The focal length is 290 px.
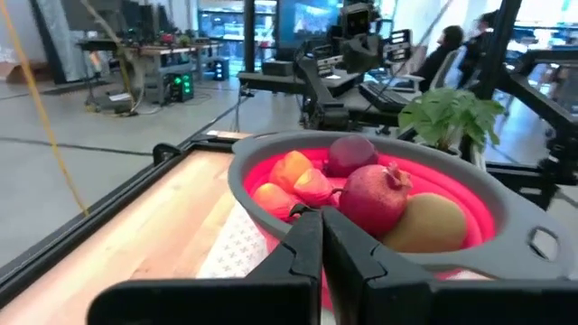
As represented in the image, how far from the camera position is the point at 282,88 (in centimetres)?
124.7

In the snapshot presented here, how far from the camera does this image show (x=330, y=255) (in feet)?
0.286

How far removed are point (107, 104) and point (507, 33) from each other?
4.992m

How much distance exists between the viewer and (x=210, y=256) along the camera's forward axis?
245 mm

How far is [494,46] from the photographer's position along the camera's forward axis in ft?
2.109

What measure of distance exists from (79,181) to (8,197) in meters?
0.444

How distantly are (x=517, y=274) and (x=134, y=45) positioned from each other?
5471 millimetres

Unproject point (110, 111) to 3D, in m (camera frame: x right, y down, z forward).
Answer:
(-2.742, -0.818, 4.402)

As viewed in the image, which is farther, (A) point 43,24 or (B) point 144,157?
(A) point 43,24

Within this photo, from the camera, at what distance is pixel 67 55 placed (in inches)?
195.01

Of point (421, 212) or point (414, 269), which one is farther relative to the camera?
point (421, 212)

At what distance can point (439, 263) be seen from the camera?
0.133 meters

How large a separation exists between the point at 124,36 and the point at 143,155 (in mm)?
2599

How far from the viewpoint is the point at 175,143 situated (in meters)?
3.372

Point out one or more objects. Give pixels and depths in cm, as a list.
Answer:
- dark red ball [373, 199]: 19.3 cm

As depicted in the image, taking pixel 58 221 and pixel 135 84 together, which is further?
pixel 135 84

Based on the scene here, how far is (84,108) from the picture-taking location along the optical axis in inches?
175.74

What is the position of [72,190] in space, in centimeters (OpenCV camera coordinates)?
(-172.7, 20.2, 228.6)
